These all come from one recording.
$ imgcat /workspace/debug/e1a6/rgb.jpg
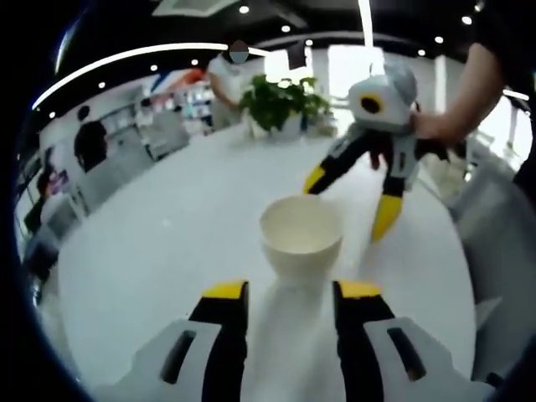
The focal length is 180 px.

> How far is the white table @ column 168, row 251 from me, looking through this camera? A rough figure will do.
Approx. 27 centimeters.
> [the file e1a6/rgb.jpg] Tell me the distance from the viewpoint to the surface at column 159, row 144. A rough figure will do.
Approx. 189 centimeters.
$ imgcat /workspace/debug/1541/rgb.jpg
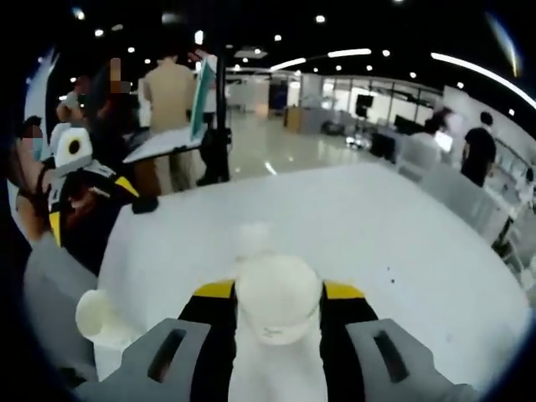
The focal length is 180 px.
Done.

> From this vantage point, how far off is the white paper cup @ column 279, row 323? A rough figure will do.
Approx. 8 centimeters.
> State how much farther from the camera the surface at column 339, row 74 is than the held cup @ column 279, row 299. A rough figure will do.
Approx. 434 centimeters.
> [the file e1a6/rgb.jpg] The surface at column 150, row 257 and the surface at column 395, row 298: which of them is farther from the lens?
The surface at column 150, row 257.
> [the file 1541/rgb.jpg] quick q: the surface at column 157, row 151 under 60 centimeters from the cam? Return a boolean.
True
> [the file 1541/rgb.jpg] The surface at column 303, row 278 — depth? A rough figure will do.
Approx. 10 centimeters.
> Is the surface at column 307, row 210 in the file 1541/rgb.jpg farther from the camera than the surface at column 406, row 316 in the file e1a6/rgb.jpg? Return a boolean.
True
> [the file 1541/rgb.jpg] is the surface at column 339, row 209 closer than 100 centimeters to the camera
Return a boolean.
True
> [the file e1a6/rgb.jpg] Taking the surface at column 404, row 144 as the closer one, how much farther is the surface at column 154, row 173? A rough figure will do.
Approx. 47 centimeters.
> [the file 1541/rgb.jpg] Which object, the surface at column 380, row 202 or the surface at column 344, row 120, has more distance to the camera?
The surface at column 344, row 120.
